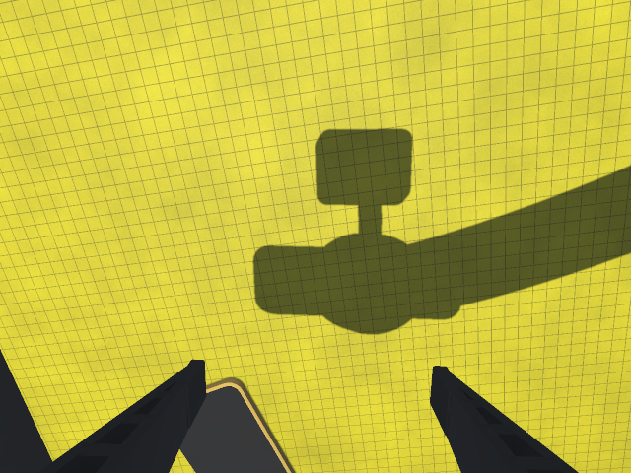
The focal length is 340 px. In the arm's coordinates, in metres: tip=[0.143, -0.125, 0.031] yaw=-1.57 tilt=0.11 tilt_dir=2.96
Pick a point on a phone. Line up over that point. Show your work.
Phone: pixel (232, 435)
Where the gripper would land: (323, 257)
Gap right in the image ≈ -0.071 m
Gap up in the image ≈ -0.152 m
Image right, in the arm's axes = (cos(yaw), sin(yaw)) = (cos(-1.57), sin(-1.57)) = (0.001, -1.000)
Image up, in the arm's axes = (-sin(yaw), cos(yaw)) = (1.000, 0.001)
Move = gap right × image right + gap up × image up = -0.071 × (0.001, -1.000) + (-0.152) × (1.000, 0.001) = (-0.152, 0.071) m
Target = tip + move = (0.143, -0.125) + (-0.152, 0.071) = (-0.009, -0.054) m
Length of the move = √((-0.152)² + 0.071²) = 0.168 m
Already lined up (within 0.02 m)? 0.168 ≥ 0.02, so no
